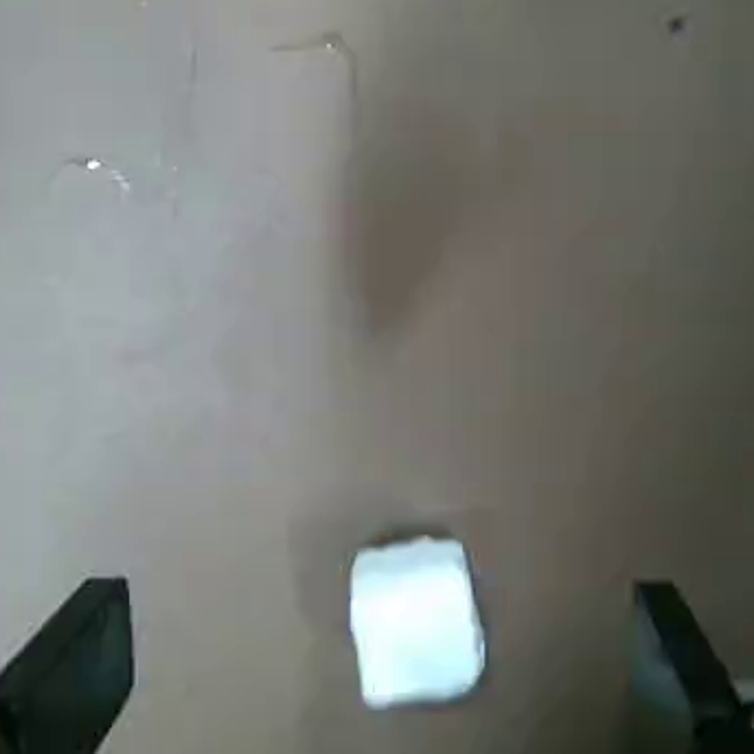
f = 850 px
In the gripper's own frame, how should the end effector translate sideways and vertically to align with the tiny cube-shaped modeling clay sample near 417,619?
right by 0.3 cm, then down by 4.0 cm
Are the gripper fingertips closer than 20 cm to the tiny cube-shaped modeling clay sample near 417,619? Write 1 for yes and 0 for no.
1
